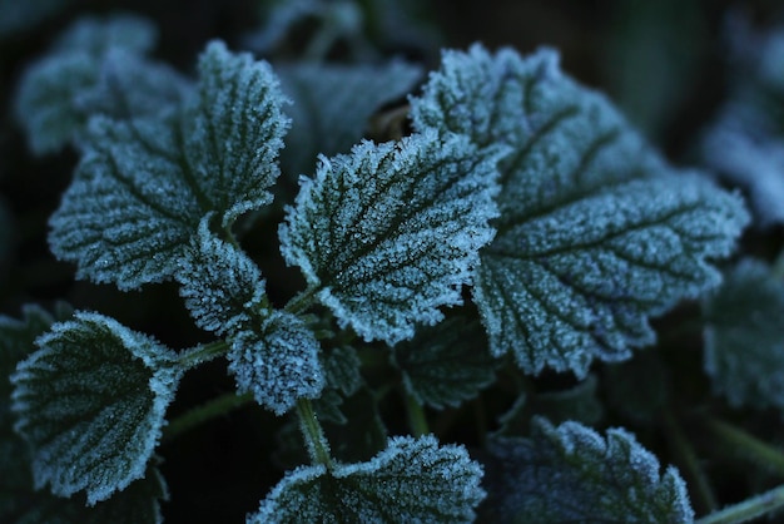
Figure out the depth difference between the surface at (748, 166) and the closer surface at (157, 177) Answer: 0.063 m
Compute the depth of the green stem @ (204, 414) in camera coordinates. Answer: 0.181 m
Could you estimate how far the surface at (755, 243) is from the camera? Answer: 0.244 m
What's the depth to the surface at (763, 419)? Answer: 0.216 m
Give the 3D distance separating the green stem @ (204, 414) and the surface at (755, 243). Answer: 0.117 m
